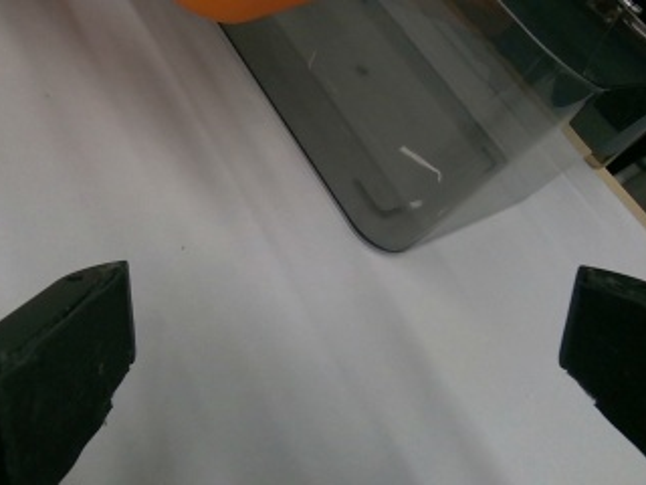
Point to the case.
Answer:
(229,11)

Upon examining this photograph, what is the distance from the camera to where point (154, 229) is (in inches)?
5.77

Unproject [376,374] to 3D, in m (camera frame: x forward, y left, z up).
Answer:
(0.159, -0.019, -0.048)

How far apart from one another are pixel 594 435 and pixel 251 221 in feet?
0.58

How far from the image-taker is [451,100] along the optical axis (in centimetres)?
14.4

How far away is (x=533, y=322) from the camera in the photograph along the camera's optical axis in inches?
8.68

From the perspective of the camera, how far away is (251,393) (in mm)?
133

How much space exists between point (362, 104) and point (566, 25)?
0.18 metres

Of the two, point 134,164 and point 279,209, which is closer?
point 134,164

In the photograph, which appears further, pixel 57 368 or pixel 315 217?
pixel 315 217

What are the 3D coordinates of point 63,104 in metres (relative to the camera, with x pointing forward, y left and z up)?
(0.155, 0.095, 0.051)

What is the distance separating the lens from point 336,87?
17.9cm

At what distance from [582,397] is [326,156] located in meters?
0.16

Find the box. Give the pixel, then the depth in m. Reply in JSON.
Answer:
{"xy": [400, 122], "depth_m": 0.161}

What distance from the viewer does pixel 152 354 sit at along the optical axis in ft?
0.41

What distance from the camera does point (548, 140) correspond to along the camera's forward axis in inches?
5.88

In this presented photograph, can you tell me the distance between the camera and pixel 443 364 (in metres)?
0.18

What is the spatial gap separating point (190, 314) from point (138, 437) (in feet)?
0.13

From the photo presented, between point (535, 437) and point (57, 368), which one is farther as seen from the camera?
point (535, 437)
